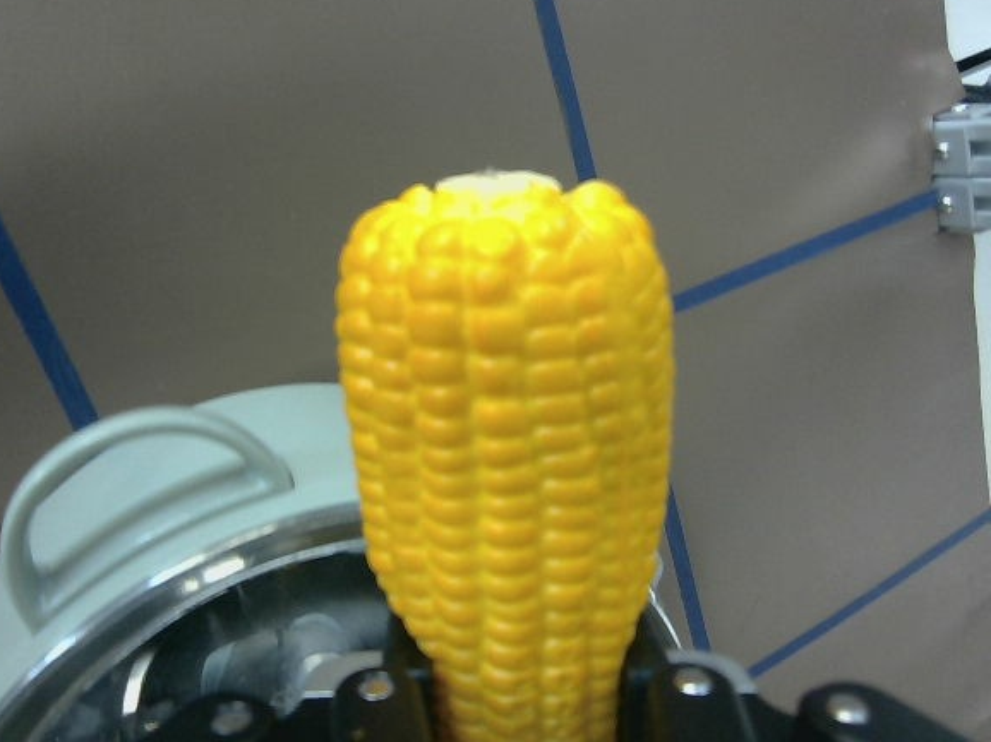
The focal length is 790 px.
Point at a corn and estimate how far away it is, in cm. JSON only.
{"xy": [504, 321], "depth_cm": 9.3}
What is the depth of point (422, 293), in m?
0.095
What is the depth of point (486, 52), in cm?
33.9
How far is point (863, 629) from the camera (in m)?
0.502
